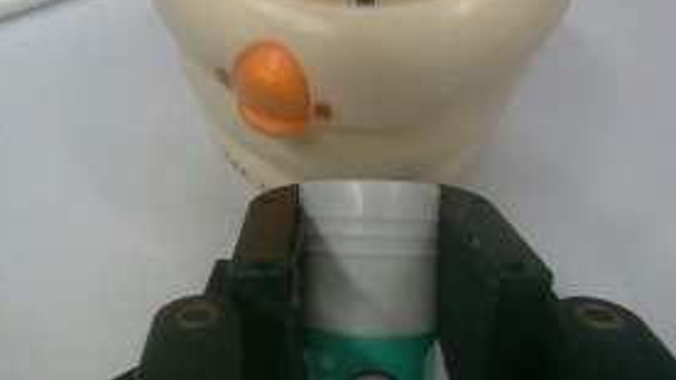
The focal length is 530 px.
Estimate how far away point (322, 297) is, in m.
0.09
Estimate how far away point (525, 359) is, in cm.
7.3
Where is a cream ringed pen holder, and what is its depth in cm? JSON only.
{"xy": [361, 91], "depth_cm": 10.4}
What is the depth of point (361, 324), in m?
0.09
